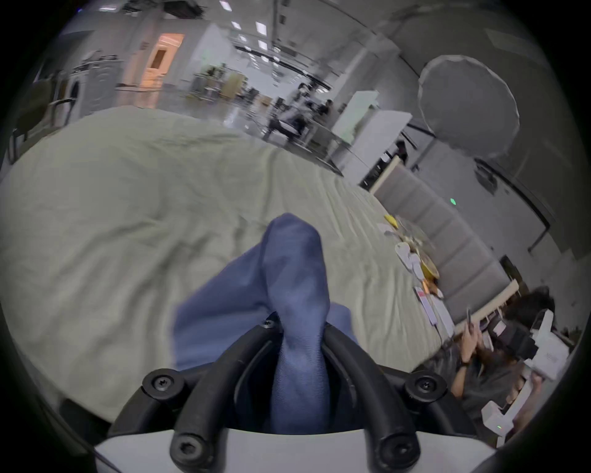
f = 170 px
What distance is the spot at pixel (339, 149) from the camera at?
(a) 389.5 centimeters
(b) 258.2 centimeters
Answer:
a
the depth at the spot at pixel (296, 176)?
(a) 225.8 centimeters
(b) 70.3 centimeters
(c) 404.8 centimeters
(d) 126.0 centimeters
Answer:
b
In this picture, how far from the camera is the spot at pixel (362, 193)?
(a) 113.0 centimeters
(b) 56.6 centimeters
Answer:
a
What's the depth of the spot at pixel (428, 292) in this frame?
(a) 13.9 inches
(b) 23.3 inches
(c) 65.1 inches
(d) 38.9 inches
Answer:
b
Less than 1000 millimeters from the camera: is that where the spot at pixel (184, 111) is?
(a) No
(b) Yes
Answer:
a
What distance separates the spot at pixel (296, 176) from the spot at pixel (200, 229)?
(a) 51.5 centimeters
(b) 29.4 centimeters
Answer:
a
